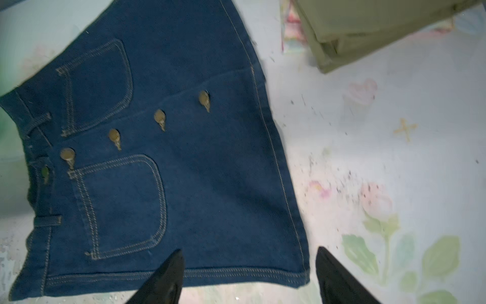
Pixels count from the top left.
(1) Which arrow key, left or right, moves a cursor on this image from the floral skirt at pixel (291, 34) toward the denim skirt at pixel (184, 171)?
Solution: left
(2) Which way should a virtual pan shift the view, left or right, so that the folded olive-khaki skirt at pixel (368, 26) drifts toward the edge?
Solution: left
(3) To set a cup at the far right of the pair in the image, next to which object should it go, the folded olive-khaki skirt at pixel (368, 26) or the floral skirt at pixel (291, 34)?
Solution: the folded olive-khaki skirt
